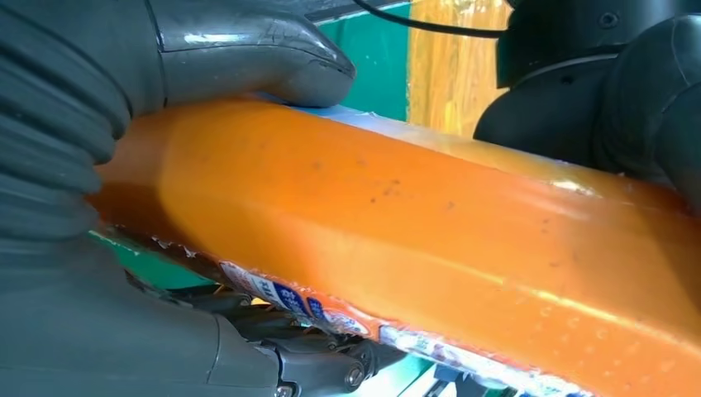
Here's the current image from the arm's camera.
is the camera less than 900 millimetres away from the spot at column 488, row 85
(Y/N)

Y.

